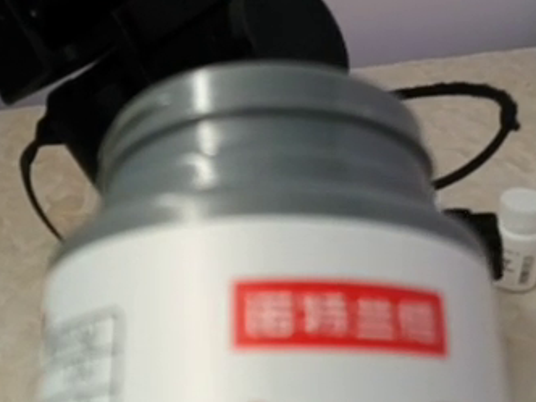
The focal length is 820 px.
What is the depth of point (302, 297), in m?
0.07
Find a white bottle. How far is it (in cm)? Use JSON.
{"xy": [522, 205], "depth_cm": 47.7}
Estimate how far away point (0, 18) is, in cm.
31.3
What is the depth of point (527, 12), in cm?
93.6
